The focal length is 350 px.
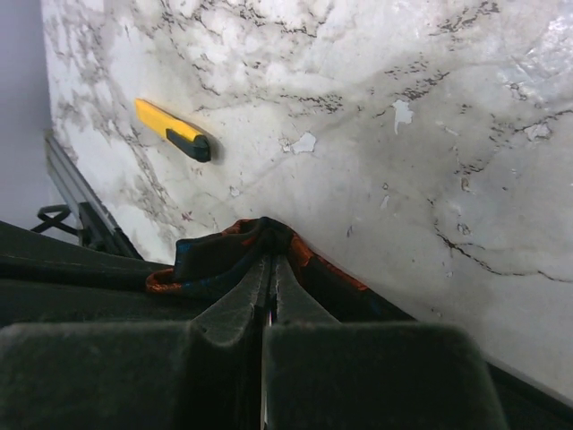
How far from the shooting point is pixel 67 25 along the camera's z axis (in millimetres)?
336

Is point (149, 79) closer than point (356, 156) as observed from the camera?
No

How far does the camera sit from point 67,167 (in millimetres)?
442

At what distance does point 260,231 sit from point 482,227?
0.272 ft

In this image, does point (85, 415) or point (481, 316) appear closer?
point (85, 415)

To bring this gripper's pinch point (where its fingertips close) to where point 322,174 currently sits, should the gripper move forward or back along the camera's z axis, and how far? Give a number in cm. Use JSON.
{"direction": "back", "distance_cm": 1.9}

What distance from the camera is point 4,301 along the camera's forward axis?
8.4 cm

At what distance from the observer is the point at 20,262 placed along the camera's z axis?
3.64 inches

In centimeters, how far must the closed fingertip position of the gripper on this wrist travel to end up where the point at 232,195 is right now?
4.7

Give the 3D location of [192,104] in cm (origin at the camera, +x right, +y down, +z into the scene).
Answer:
(-5.2, -6.1, 19.0)

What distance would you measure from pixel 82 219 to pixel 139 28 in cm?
24.8

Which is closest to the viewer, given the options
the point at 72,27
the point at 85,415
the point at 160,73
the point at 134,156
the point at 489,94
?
the point at 85,415

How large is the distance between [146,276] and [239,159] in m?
0.077

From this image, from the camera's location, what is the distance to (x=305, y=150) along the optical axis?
0.442ft

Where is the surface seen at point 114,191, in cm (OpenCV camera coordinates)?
(-16.0, -2.4, 31.8)

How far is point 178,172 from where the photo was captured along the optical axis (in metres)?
0.217

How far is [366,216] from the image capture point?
0.119 meters

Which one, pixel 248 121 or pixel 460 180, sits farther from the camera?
pixel 248 121

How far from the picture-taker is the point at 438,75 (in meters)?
0.094

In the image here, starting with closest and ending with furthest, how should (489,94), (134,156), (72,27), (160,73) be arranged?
(489,94), (160,73), (134,156), (72,27)

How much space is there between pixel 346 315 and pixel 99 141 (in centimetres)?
30.0

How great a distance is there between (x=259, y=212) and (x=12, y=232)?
91 mm

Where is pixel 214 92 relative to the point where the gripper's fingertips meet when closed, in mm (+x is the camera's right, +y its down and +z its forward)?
(-31, -81, 24)

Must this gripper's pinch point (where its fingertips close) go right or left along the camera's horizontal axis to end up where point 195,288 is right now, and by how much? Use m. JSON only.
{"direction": "left", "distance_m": 0.024}

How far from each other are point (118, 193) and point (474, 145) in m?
0.298

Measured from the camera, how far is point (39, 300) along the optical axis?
0.291 feet

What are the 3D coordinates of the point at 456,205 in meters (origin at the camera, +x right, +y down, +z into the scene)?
(0.046, -0.003, 0.097)
